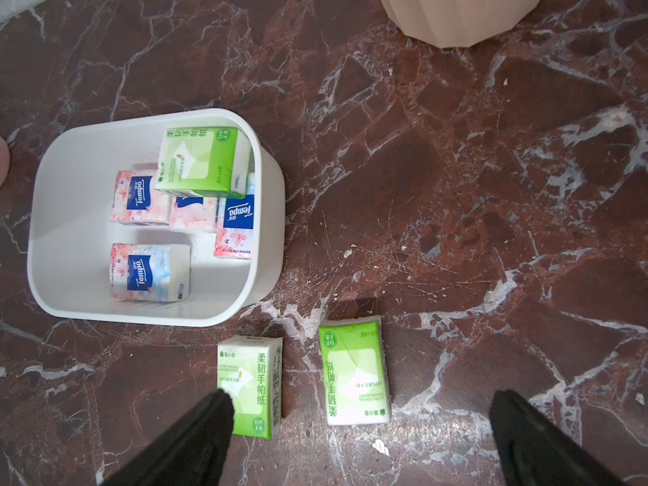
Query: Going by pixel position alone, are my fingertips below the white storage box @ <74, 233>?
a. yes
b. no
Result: a
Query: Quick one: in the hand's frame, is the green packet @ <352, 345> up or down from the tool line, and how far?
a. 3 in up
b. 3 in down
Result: b
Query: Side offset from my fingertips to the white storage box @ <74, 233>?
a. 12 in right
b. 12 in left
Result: b
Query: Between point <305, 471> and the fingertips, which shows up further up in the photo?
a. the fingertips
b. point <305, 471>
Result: a
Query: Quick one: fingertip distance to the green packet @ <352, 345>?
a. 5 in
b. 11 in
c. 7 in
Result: a
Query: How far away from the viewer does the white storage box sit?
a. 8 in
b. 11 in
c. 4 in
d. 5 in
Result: b
